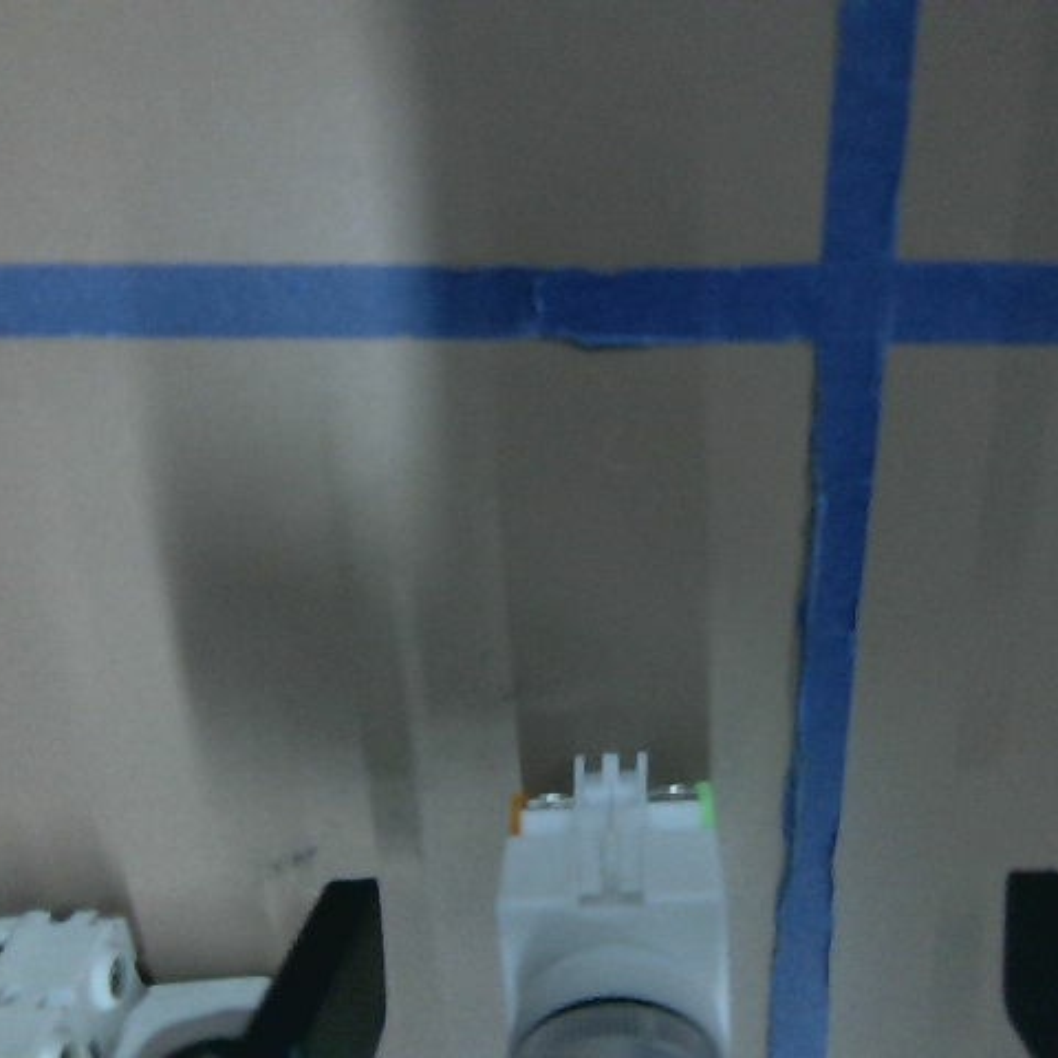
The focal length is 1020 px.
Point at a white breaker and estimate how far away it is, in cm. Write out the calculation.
Position in the image: (611, 904)
Edge pixels: (499, 905), (724, 905)
Size in pixels = 724 − 499 = 225 px
Actual size ≈ 2.9 cm
Depth = focal length × actual size / size in pixels = 1020 × 2.9 / 225 = 13.1 cm
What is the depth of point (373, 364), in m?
0.139
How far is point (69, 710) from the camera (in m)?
0.157
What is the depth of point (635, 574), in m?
0.150
